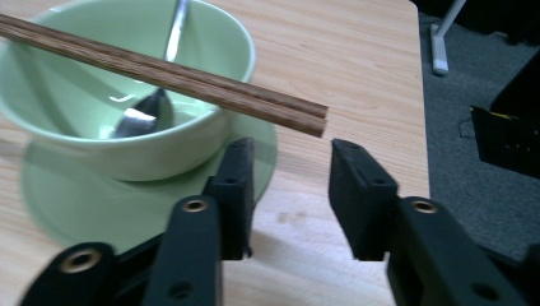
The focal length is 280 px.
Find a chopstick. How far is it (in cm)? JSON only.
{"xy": [287, 111], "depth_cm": 9.5}
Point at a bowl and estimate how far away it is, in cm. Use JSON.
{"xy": [66, 98], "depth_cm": 15.8}
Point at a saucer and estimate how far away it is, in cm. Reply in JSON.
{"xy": [87, 207], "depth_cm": 15.3}
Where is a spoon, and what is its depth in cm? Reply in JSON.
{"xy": [147, 117], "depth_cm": 15.7}
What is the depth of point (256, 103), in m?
0.096
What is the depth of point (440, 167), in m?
1.027
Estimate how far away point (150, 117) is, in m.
0.157
